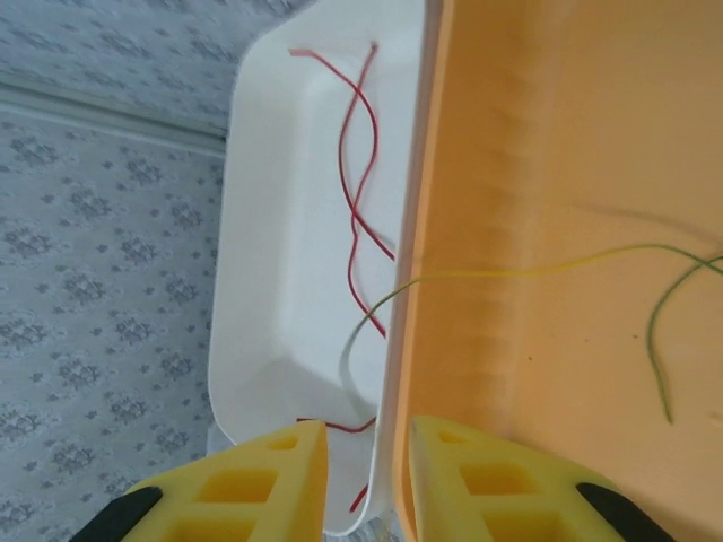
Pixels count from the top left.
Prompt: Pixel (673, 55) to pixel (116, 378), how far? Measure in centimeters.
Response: About 70.0 cm.

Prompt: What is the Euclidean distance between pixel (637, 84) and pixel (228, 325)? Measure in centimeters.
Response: Around 38.5 cm.

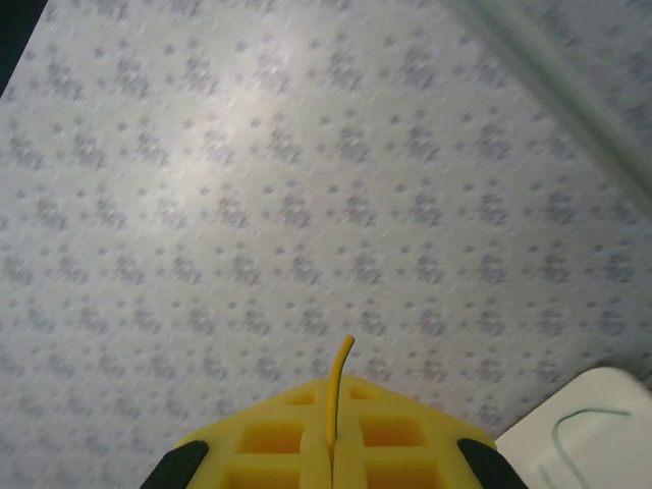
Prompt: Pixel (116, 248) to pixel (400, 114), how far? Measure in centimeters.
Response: About 43.4 cm.

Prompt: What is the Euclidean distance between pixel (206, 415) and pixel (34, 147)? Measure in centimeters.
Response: Around 48.1 cm.

